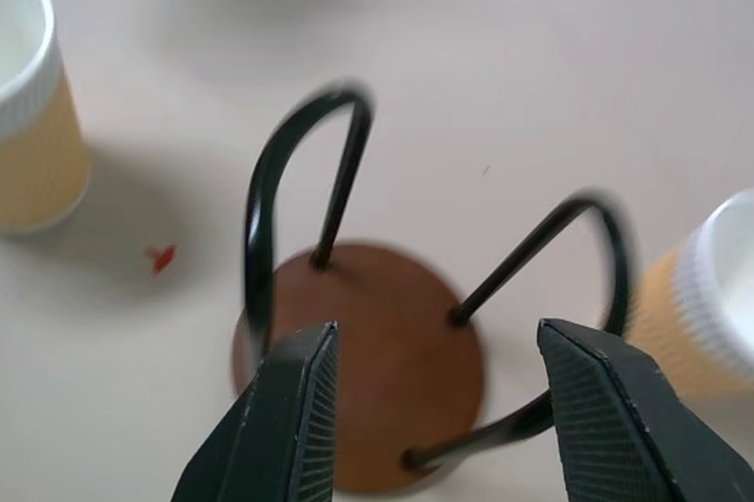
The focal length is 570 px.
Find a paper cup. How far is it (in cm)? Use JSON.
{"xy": [716, 297], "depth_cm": 19.5}
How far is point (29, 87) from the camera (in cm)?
16.1
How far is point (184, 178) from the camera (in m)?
0.25
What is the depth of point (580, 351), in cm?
8.3
